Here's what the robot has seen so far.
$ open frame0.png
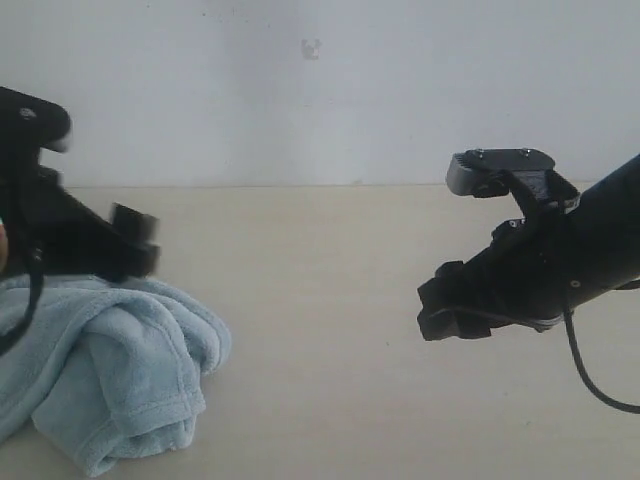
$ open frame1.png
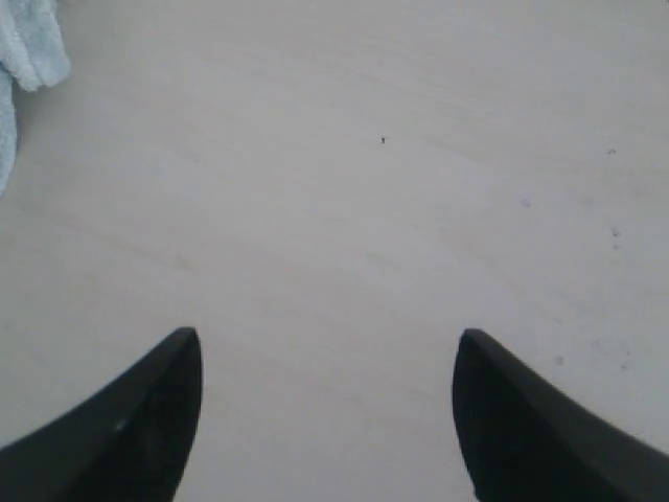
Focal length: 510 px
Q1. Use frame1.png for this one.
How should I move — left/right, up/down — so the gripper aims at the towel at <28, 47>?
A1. 16.0 cm to the left and 6.6 cm up, then it's aligned.

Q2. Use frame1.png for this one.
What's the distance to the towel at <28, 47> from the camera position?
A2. 27.7 cm from the camera.

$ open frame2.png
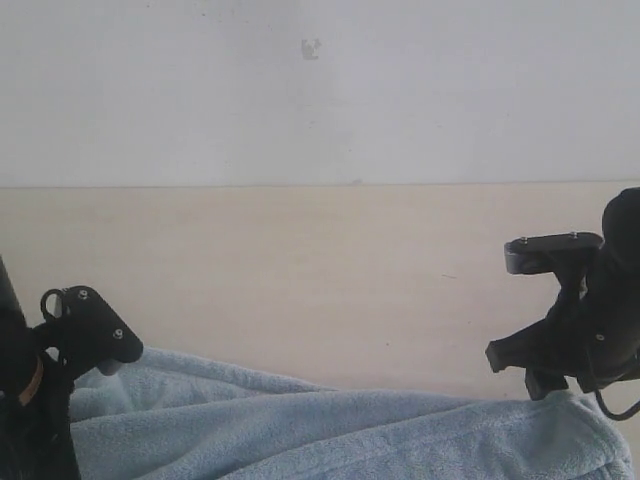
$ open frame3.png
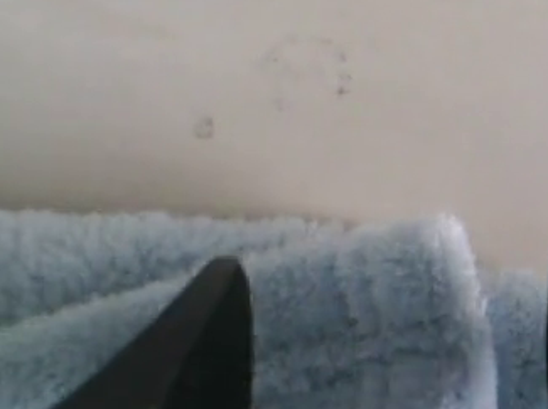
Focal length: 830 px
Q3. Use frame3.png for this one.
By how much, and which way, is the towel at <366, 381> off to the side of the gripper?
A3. Looks like 0.5 cm to the left.

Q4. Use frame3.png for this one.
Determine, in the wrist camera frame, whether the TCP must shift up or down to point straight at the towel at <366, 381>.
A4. Down, in its own frame.

